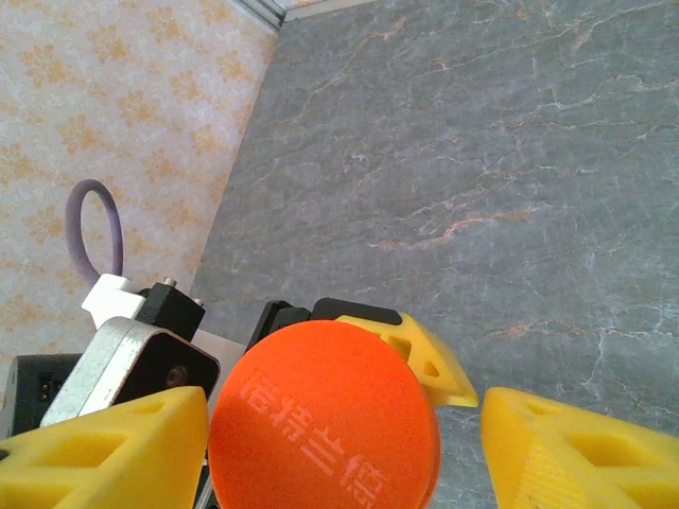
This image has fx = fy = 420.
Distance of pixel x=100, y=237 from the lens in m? 0.671 metres
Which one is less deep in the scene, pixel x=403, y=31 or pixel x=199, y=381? Pixel x=199, y=381
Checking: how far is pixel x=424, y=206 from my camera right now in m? 0.433 metres
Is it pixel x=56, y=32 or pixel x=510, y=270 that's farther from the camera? Pixel x=56, y=32
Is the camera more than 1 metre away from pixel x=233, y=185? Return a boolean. False
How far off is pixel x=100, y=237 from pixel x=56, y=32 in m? 0.298 metres
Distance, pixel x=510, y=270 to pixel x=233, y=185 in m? 0.494 metres
